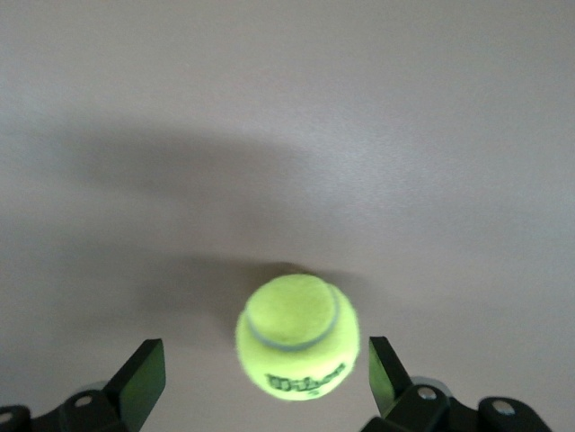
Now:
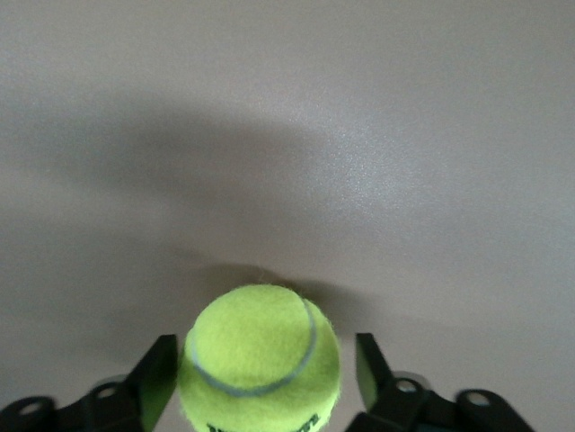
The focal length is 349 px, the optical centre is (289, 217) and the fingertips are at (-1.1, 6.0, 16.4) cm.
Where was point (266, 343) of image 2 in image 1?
[304, 313]
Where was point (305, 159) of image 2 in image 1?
[306, 170]
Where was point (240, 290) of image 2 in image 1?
[279, 279]
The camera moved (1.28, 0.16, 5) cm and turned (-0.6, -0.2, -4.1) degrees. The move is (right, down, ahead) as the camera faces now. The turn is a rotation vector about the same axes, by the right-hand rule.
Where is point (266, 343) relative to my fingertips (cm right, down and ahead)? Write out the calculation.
In image 1: (304, 313)
Lens distortion: small
With the camera's turn undone = (304, 313) rotated by (0.6, 0.2, 4.1) degrees = (298, 310)
Shift in y = 310 - 343 = -33 px
Pixels from centre = 310 - 217 = 93 px
Depth = (focal length × move down - pixels from centre × move ahead) / shift = (349 × 0.16 - 93 × 5) / (-33) = (55.84 - 465) / (-33) = -409.16 / (-33) = 12.4 cm
Right of the camera = (x - centre x) × depth / focal length = (266 - 289) × 12.4 / 349 = -0.8 cm
Down from the camera = (y - centre y) × depth / focal length = (343 - 217) × 12.4 / 349 = 4.5 cm
From the fingertips = (right, down, depth) - fingertips = (-0.8, 4.5, 12.4) - (-1.1, 6.0, 16.4) = (0.3, -1.5, -4.0) cm
Would the fingertips close on that exact spot? no
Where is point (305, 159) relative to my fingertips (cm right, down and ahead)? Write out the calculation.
In image 1: (306, 170)
Lens distortion: small
With the camera's turn undone = (306, 170) rotated by (0.6, 0.2, 4.1) degrees = (311, 168)
Shift in y = 168 - 159 = 9 px, too small to triangulate
Depth by eye ≈ 16.2 cm
Right of the camera = (x - centre x) × depth / focal length = (305 - 289) × 16.2 / 349 = 0.7 cm
Down from the camera = (y - centre y) × depth / focal length = (159 - 217) × 16.2 / 349 = -2.7 cm
From the fingertips = (right, down, depth) - fingertips = (0.7, -2.7, 16.2) - (-1.1, 6.0, 16.4) = (1.8, -8.7, -0.2) cm
Would the fingertips close on that exact spot? no
